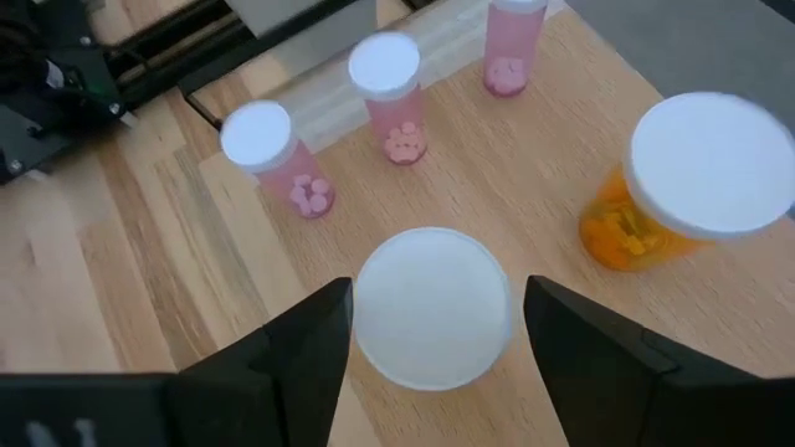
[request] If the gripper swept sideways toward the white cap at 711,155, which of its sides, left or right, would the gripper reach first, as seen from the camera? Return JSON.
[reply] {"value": "left"}
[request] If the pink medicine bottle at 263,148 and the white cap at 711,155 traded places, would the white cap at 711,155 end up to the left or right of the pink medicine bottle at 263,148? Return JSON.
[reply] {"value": "left"}
